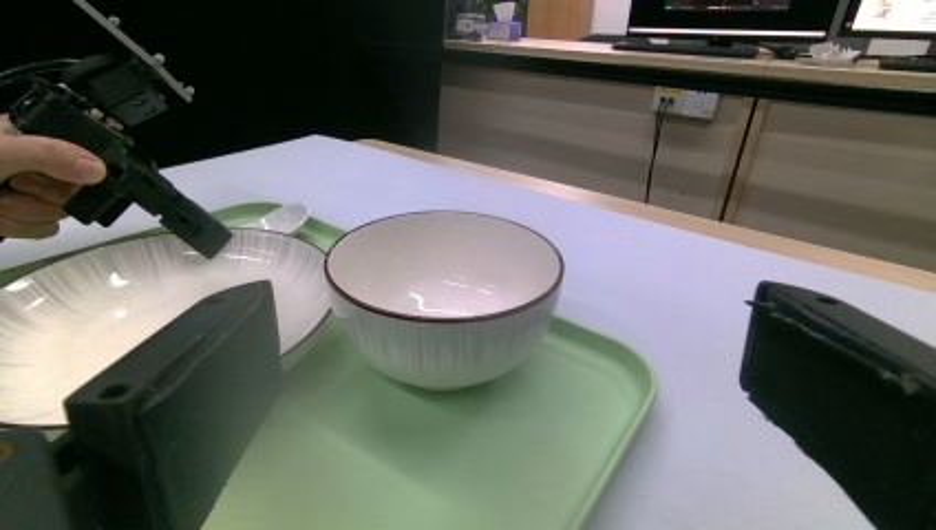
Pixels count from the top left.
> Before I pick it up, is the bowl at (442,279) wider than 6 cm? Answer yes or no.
yes
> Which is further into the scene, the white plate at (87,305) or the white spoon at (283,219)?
From the camera's viewpoint, the farther of the white plate at (87,305) and the white spoon at (283,219) is the white spoon.
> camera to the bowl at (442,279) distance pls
The camera is separated from the bowl at (442,279) by 28.9 cm.
